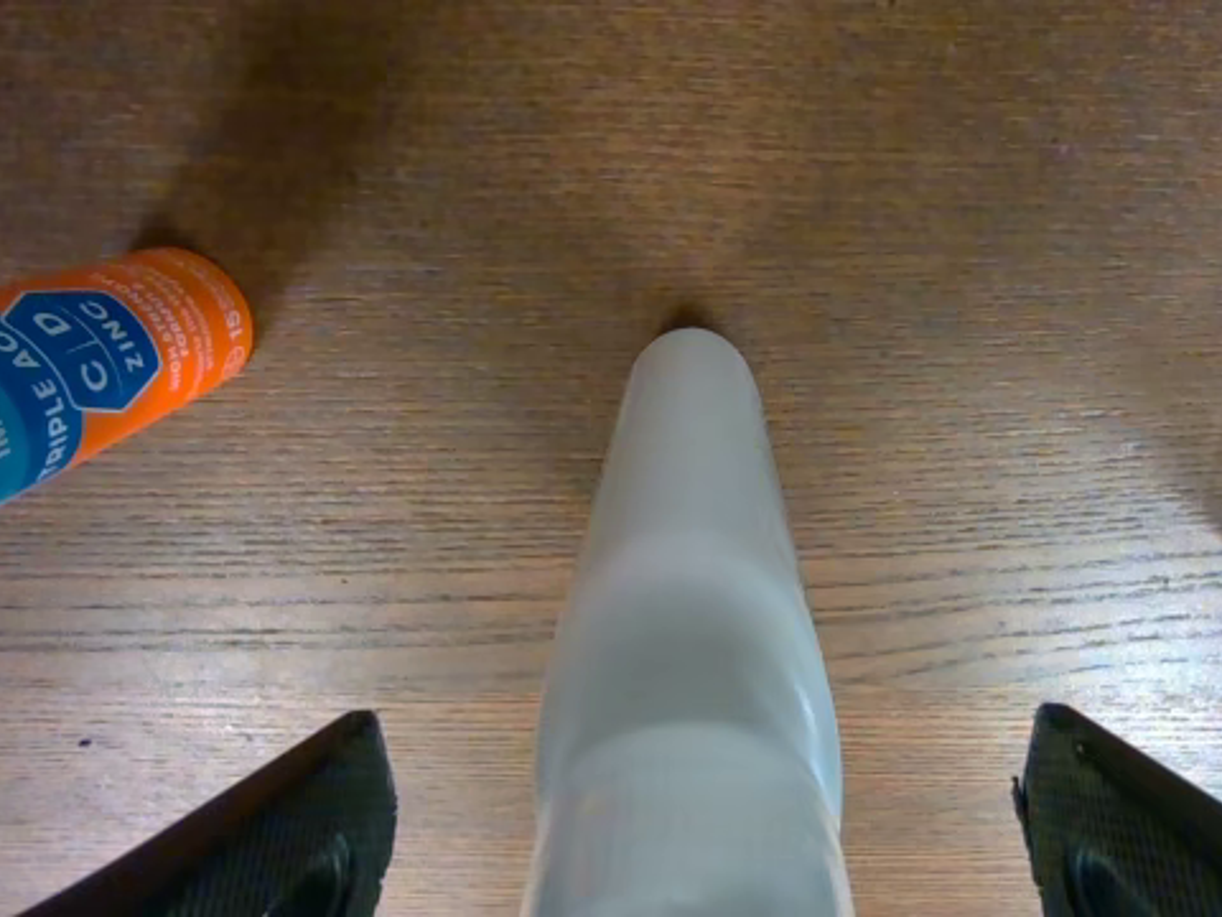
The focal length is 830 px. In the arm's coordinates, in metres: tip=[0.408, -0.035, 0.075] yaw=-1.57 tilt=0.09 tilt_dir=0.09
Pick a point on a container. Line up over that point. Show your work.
Container: at (47, 360)
Going straight down, the gripper lands at: (714, 476)
Gap right in the image ≈ -0.092 m
Gap up in the image ≈ 0.036 m
Image right, in the arm's axes = (cos(yaw), sin(yaw)) = (cos(-1.57), sin(-1.57)) = (0.001, -1.000)
Image up, in the arm's axes = (-sin(yaw), cos(yaw)) = (1.000, 0.001)
Move = gap right * image right + gap up * image up = -0.092 * (0.001, -1.000) + 0.036 * (1.000, 0.001) = (0.036, 0.092) m
New position = tip + move = (0.408, -0.035) + (0.036, 0.092) = (0.444, 0.057) m
Distance to move = sqrt(0.036^2 + 0.092^2) = 0.099 m
Lined up before moving (within 0.02 m)? 0.099 >= 0.02, so no
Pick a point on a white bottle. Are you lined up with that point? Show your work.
White bottle: at (688, 734)
Going straight down, the gripper lands at: (714, 476)
Gap right in the image ≈ -0.001 m
Gap up in the image ≈ 0.013 m (measured in the arm's xy plane; from this camera angle, the point appears below the landing spot)
Image right, in the arm's axes = (cos(yaw), sin(yaw)) = (cos(-1.57), sin(-1.57)) = (0.001, -1.000)
Image up, in the arm's axes = (-sin(yaw), cos(yaw)) = (1.000, 0.001)
Move = gap right * image right + gap up * image up = -0.001 * (0.001, -1.000) + 0.013 * (1.000, 0.001) = (0.013, 0.001) m
New position = tip + move = (0.408, -0.035) + (0.013, 0.001) = (0.421, -0.034) m
Distance to move = sqrt(0.013^2 + 0.001^2) = 0.013 m
Lined up (within 0.02 m)? 0.013 < 0.02, so yes
